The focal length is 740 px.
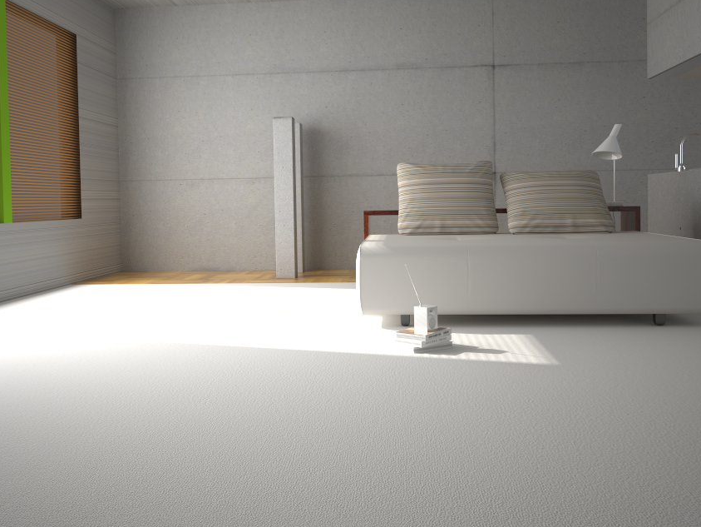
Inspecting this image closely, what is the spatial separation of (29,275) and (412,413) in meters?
4.96

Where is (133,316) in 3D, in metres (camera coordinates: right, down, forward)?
(-1.56, 0.38, 5.26)

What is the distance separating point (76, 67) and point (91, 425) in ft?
19.7

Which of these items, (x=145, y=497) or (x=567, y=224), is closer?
(x=145, y=497)

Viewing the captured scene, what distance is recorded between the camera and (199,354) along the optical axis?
394cm

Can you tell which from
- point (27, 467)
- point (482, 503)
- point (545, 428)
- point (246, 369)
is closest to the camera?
point (482, 503)

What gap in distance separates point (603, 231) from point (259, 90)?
4.53 metres

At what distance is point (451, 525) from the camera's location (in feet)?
6.09

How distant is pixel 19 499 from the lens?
203cm

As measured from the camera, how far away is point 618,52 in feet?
27.0

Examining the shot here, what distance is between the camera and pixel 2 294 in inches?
242

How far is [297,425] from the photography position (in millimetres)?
2671

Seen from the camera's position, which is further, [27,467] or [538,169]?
[538,169]

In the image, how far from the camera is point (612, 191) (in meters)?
8.35

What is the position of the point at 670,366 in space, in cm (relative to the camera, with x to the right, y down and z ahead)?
(150, 48, 351)

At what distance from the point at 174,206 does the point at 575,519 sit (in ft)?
24.4

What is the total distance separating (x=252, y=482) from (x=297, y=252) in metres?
5.80

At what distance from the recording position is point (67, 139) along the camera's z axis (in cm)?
784

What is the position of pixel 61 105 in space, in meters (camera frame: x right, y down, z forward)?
(-3.09, -1.68, 7.69)

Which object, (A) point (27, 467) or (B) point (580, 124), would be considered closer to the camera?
(A) point (27, 467)

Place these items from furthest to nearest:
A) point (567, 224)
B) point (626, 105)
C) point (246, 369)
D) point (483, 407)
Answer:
1. point (626, 105)
2. point (567, 224)
3. point (246, 369)
4. point (483, 407)

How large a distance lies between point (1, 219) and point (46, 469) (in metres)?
4.52

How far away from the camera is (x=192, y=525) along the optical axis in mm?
1866
